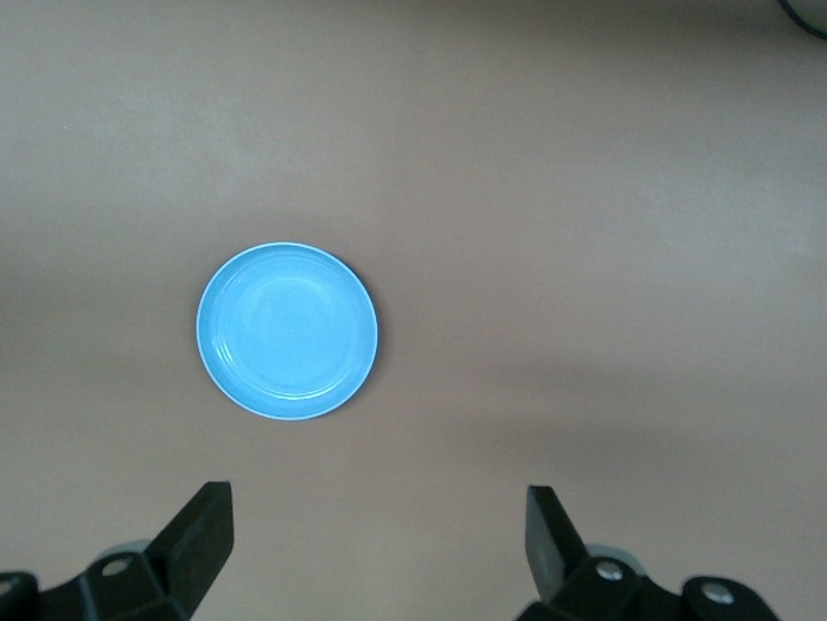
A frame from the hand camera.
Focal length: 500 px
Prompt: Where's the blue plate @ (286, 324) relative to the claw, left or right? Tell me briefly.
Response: The blue plate @ (286, 324) is positioned to the gripper's left.

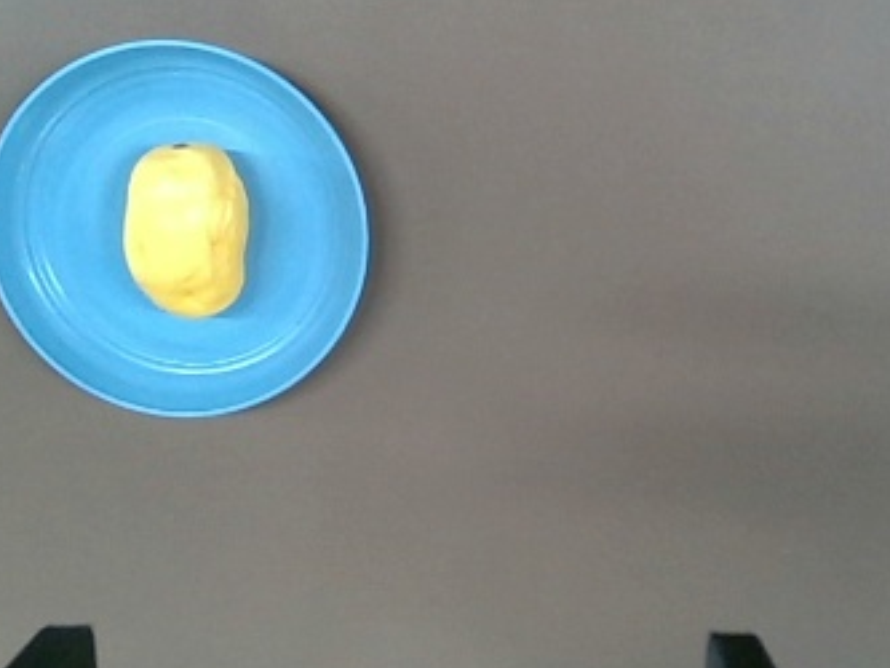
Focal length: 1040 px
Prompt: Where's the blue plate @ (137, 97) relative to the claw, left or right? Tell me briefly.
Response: The blue plate @ (137, 97) is positioned to the gripper's left.

